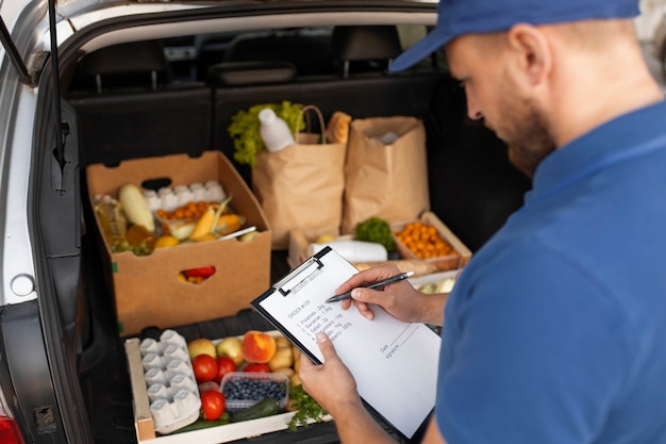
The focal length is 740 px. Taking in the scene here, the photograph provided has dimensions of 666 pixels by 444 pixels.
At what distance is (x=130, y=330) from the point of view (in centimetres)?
237

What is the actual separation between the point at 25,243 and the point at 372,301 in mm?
690

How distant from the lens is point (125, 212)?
108 inches

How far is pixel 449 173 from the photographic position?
119 inches

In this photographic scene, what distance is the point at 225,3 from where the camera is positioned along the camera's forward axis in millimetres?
2043

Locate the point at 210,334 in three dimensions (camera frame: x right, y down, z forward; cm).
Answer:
(-40, 37, 244)

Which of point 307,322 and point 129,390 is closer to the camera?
point 307,322

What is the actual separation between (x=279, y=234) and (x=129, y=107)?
2.43ft

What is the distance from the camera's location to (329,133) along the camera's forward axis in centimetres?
296

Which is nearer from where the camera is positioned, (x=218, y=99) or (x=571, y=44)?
(x=571, y=44)

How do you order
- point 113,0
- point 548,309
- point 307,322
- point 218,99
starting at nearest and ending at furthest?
point 548,309
point 307,322
point 113,0
point 218,99

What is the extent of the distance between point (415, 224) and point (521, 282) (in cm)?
220

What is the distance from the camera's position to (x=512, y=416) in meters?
0.85

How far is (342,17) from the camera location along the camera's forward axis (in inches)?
88.3

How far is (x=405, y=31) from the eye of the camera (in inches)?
138

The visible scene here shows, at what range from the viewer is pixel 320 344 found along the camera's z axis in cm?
143

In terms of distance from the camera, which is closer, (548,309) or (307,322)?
(548,309)

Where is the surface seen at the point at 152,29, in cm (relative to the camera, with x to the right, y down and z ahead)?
(-48, -51, 196)

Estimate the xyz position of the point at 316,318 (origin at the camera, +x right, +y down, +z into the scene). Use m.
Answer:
(-0.03, 0.20, 1.50)

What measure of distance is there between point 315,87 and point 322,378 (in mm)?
1746

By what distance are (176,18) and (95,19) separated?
0.74 ft

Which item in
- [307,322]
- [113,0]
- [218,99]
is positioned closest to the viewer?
[307,322]

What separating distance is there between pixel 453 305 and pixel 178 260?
1.51 metres
